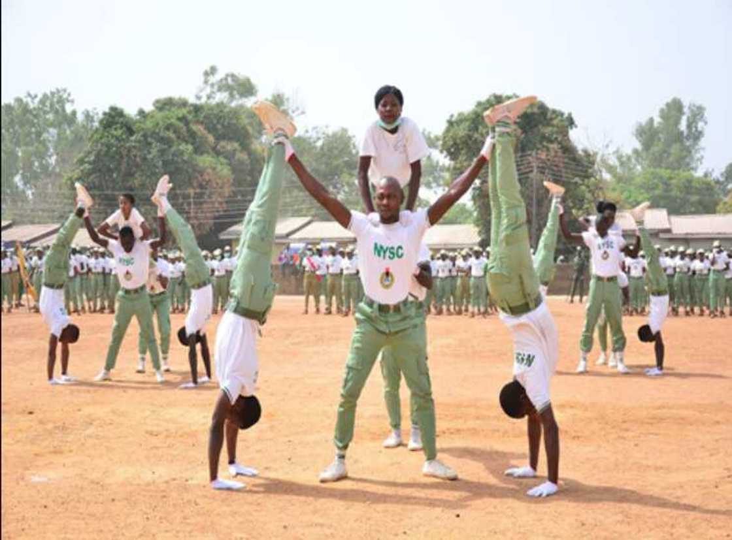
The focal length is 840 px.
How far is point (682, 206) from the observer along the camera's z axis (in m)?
75.3

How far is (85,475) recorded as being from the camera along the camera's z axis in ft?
25.4

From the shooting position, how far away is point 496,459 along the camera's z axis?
834 cm

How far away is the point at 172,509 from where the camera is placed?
6.56m

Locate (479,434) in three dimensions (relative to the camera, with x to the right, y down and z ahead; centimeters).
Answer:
(128, 186, 956)

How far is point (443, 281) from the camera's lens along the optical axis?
102 ft

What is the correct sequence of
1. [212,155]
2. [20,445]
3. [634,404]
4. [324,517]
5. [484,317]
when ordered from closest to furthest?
[324,517], [20,445], [634,404], [484,317], [212,155]

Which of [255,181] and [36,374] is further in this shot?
[255,181]

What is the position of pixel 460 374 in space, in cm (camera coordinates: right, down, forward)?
(163, 180, 1456)

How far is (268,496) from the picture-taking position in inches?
276

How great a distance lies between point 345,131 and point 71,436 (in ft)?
232

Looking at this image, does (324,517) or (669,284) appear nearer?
(324,517)

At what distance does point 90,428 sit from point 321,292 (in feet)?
81.9

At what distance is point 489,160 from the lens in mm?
7215

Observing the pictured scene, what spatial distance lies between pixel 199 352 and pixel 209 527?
1250 cm

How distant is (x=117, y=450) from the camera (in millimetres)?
8859

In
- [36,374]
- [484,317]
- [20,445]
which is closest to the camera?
[20,445]

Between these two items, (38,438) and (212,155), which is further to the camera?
(212,155)

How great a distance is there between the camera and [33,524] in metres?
6.12

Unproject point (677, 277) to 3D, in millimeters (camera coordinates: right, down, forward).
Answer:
(11107, 256, 30125)

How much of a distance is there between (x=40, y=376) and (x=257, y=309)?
29.1ft

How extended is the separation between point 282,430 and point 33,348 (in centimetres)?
1166

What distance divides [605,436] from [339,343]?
11.8m
